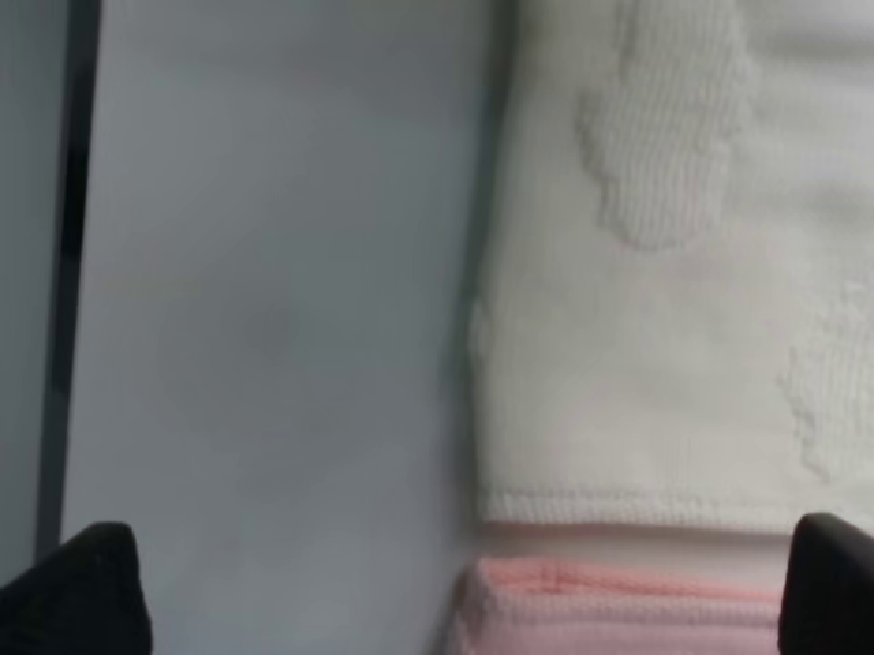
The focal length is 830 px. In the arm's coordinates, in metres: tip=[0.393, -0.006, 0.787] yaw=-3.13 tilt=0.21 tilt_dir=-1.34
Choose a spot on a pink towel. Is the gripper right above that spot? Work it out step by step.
Pink towel: pixel (523, 606)
Spot straight below the gripper: (455, 432)
Offset right in the picture ≈ 0.014 m
Offset up in the picture ≈ -0.029 m
Picture right, in the arm's axes = (cos(yaw), sin(yaw)) = (cos(-3.13), sin(-3.13)) = (-1.000, -0.012)
Picture up, in the arm's axes = (-sin(yaw), cos(yaw)) = (0.012, -1.000)
Move = offset right · picture right + offset up · picture up = 0.014 · (-1.000, -0.012) + (-0.029) · (0.012, -1.000) = (-0.014, 0.029) m
New position = tip + move = (0.393, -0.006) + (-0.014, 0.029) = (0.379, 0.023) m
Length of the move = √((-0.014)² + 0.029²) = 0.032 m
Lined up (within 0.02 m)? 0.032 ≥ 0.02, so no
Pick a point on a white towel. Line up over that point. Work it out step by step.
White towel: pixel (675, 321)
Spot straight below the gripper: (455, 432)
Offset right in the picture ≈ 0.042 m
Offset up in the picture ≈ 0.024 m
Picture right, in the arm's axes = (cos(yaw), sin(yaw)) = (cos(-3.13), sin(-3.13)) = (-1.000, -0.012)
Picture up, in the arm's axes = (-sin(yaw), cos(yaw)) = (0.012, -1.000)
Move = offset right · picture right + offset up · picture up = 0.042 · (-1.000, -0.012) + 0.024 · (0.012, -1.000) = (-0.042, -0.025) m
New position = tip + move = (0.393, -0.006) + (-0.042, -0.025) = (0.351, -0.031) m
Length of the move = √((-0.042)² + (-0.025)²) = 0.049 m
Already lined up (within 0.02 m)? 0.049 ≥ 0.02, so no
